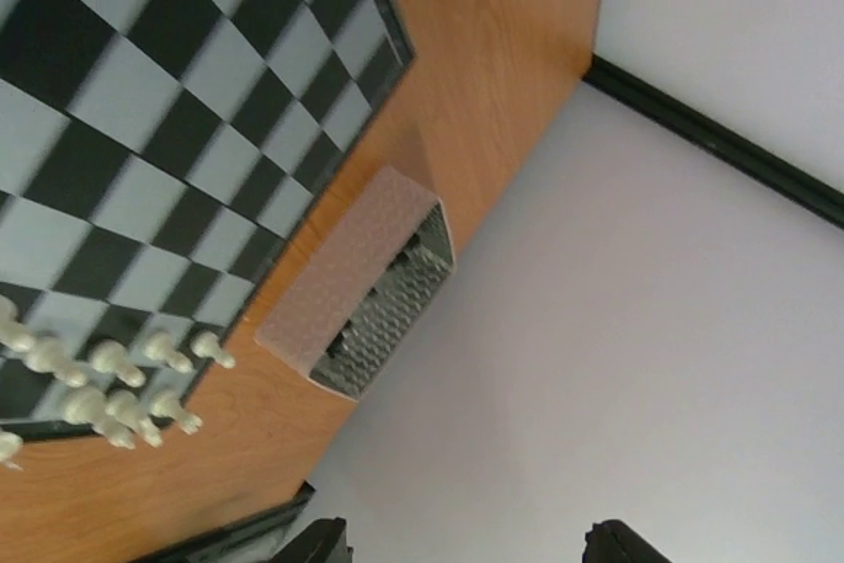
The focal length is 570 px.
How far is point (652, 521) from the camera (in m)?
0.756
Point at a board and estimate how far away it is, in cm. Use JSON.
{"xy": [179, 127], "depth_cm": 23.0}
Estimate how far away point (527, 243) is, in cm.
81.1
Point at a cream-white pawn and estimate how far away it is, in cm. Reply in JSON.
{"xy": [85, 403], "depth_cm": 26.5}
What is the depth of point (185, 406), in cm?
39.1
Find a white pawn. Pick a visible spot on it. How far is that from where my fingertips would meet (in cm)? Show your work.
Where the fingertips would meet: pixel (469, 554), depth ~ 9.5 cm
White pawn: pixel (166, 403), depth ~ 32.6 cm
Ahead = object depth - fingertip depth = 32.6 - 9.5 = 23.1 cm
Right of the fingertips ~ -17.1 cm
Down from the fingertips ~ -0.2 cm
Distance = sqrt(ahead**2 + right**2 + down**2) = sqrt(23.1**2 + (-17.1)**2 + (-0.2)**2) = 28.7 cm
